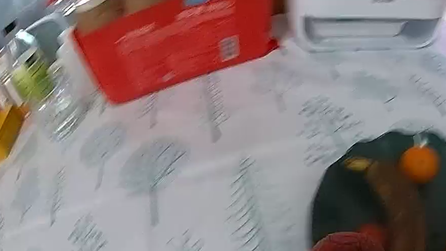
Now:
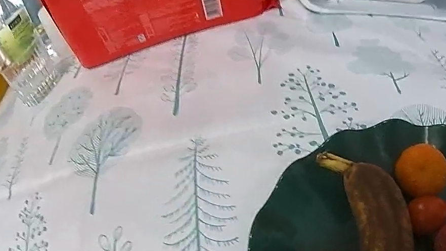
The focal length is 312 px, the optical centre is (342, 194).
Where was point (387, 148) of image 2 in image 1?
[391, 151]
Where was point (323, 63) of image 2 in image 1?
[328, 93]
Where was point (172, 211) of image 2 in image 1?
[233, 213]
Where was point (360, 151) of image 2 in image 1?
[373, 155]
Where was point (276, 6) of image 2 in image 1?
[279, 46]
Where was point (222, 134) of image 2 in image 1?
[262, 153]
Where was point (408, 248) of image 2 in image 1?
[419, 212]
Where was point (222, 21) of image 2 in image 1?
[238, 61]
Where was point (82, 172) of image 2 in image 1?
[137, 192]
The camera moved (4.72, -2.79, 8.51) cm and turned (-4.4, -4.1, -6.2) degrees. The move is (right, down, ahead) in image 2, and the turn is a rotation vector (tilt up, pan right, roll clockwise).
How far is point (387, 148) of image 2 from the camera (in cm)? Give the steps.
In image 1: (391, 151)
Lens distortion: small
Without the rotation = (391, 151) rotated by (4.4, 4.1, 6.2) degrees = (421, 132)
Shift in x = 421 - 387 = 34 px
Pixels from centre = 421 - 342 = 79 px
Depth = (focal length × move right - pixels from centre × move ahead) / shift = (312 × 4.72 - 79 × 8.51) / 34 = (1472.64 - 672.29) / 34 = 800.35 / 34 = 23.5 cm
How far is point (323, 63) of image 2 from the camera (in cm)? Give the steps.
In image 1: (328, 93)
Lens distortion: too large to triangulate
Depth by eye ≈ 31.0 cm
